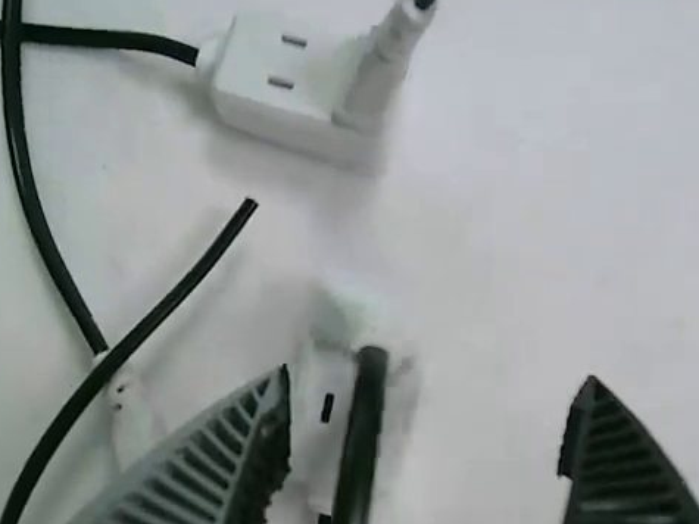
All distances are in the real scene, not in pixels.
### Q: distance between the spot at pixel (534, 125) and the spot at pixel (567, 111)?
1.0 cm.

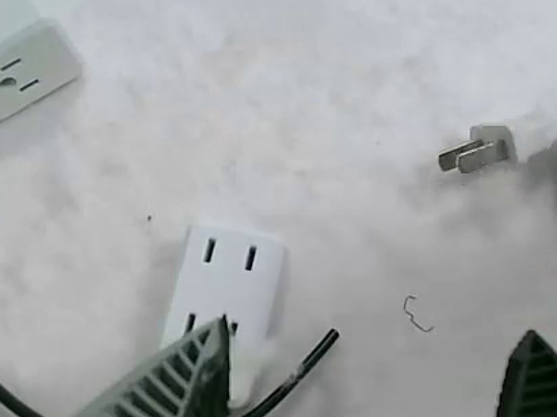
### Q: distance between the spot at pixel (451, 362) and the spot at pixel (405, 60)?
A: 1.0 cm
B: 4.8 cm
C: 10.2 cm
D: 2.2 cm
C

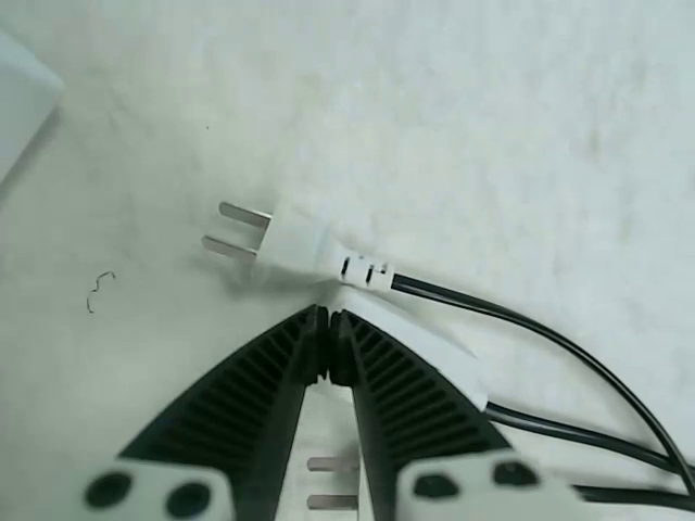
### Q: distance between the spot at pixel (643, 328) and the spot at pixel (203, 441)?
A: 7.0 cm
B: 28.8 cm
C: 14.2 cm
C

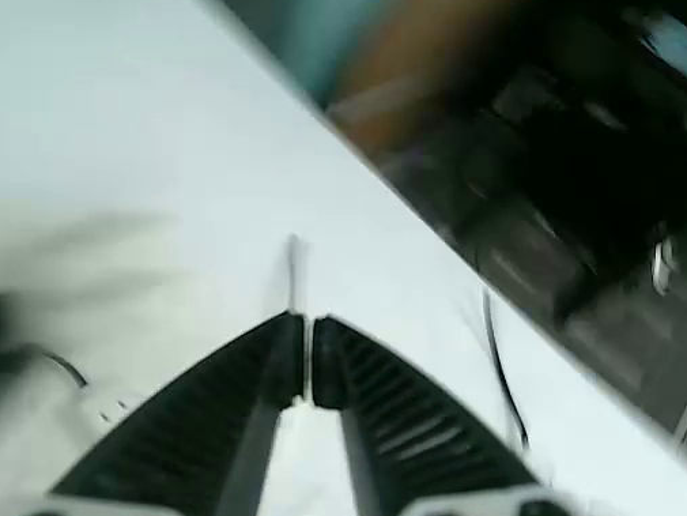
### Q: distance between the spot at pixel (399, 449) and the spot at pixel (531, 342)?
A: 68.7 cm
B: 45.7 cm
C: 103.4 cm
B

